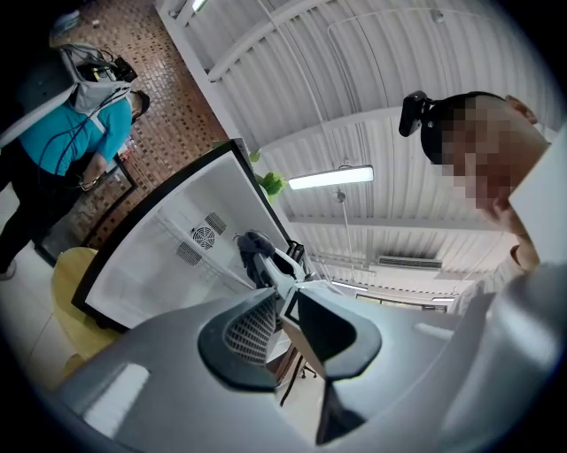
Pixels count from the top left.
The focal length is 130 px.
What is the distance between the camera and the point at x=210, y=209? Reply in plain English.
The distance from the camera to the point at x=210, y=209 comes out to 1.4 feet.
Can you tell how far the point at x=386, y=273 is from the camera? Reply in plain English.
The z-distance from the camera to the point at x=386, y=273 is 8.7 feet.
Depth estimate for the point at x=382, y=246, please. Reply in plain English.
The distance from the camera to the point at x=382, y=246 is 8.4 feet.
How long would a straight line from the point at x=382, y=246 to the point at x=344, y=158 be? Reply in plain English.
Measured point to point, the point at x=382, y=246 and the point at x=344, y=158 are 6.8 feet apart.
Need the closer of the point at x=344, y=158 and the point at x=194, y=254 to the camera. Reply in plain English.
Of the point at x=344, y=158 and the point at x=194, y=254, the shallower in depth is the point at x=194, y=254.
